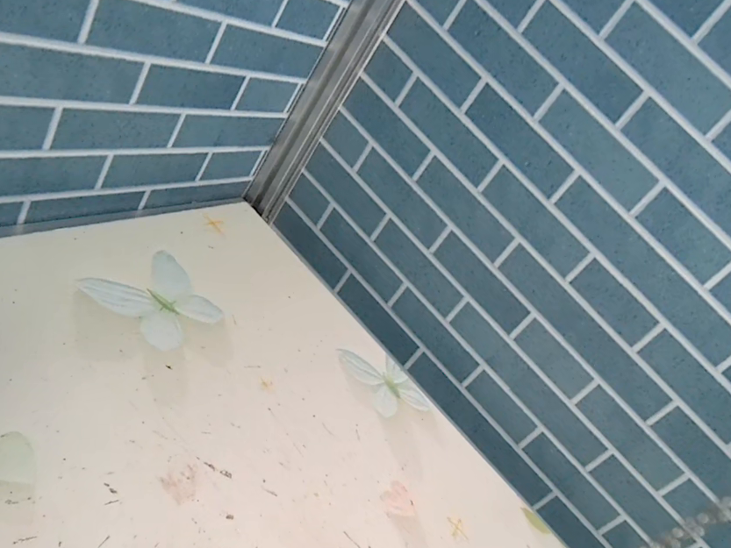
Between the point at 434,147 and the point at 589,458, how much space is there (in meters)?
0.352

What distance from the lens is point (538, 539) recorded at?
56.4 cm

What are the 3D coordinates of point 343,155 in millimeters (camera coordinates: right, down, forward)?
(-25, -117, 682)

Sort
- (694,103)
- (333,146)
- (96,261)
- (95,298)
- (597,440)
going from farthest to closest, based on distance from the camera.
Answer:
(333,146) > (597,440) > (694,103) > (96,261) > (95,298)

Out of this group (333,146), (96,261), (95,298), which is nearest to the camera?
(95,298)

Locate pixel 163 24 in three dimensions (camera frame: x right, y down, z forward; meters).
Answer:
(-0.145, -0.162, 0.451)

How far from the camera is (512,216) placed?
24.09 inches

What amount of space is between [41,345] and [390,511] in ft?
0.924

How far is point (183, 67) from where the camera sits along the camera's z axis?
0.496 m

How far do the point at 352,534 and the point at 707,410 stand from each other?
37.2cm

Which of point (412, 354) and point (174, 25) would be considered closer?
point (174, 25)

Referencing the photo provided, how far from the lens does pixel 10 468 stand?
31.8 cm

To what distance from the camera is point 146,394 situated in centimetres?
40.8

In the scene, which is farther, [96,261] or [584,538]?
[584,538]

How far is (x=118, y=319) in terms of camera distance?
0.442 meters

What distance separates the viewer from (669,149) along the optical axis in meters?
0.541

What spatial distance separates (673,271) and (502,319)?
6.69 inches

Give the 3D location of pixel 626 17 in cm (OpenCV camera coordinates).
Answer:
(22.6, -20.2, 54.1)

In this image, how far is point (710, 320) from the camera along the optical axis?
0.546 metres

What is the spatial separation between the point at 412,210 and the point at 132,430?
1.247ft

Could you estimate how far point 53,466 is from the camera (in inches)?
13.10

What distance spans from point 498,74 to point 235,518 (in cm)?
44.8

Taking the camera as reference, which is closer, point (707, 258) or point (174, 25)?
point (174, 25)
